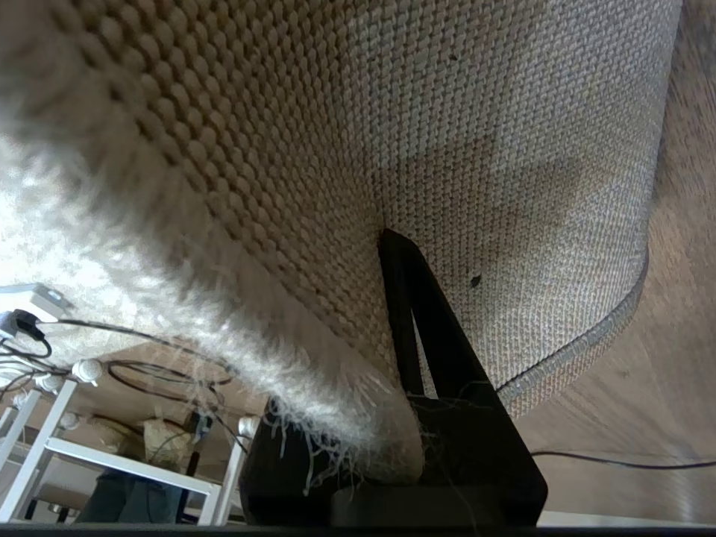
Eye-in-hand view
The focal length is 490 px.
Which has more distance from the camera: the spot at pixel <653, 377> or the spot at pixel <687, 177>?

I'd go with the spot at pixel <653, 377>.

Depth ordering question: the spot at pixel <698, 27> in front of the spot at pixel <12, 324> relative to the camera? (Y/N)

Y

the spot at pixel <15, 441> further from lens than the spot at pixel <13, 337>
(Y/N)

Y

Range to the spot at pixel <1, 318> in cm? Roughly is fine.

About 89 cm.

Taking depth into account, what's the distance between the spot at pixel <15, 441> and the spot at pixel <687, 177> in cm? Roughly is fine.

~200 cm

